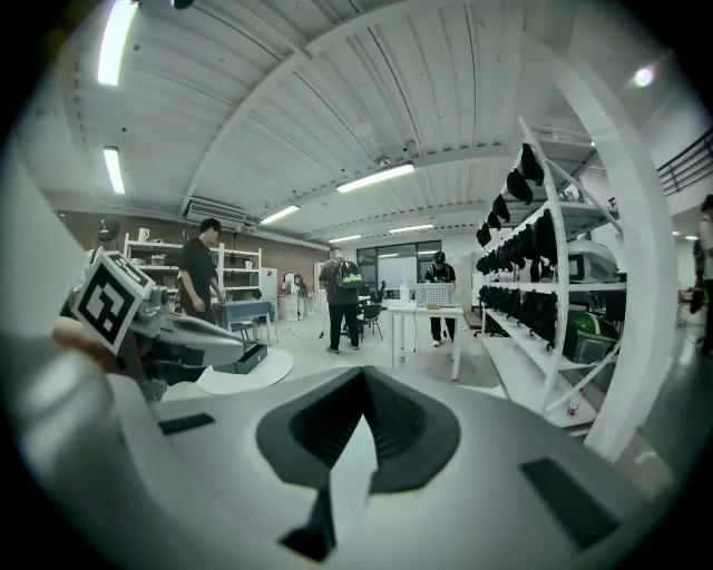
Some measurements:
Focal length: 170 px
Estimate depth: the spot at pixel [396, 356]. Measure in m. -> The distance from the camera to the spot at pixel [396, 356] is 2.260 m.
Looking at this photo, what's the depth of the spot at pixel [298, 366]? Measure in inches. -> From the viewpoint of this photo, the spot at pixel [298, 366] is 79.0 in away.
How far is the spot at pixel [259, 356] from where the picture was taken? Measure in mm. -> The spot at pixel [259, 356] has a depth from the camera of 739 mm.
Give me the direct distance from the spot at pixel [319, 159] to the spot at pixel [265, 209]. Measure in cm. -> As the crow flies, the spot at pixel [319, 159] to the spot at pixel [265, 209] is 222.7 cm.
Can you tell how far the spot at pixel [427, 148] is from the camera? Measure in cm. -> From the viewpoint of this photo, the spot at pixel [427, 148] is 188.8 cm away.
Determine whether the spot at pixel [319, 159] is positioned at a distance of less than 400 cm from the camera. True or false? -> True.
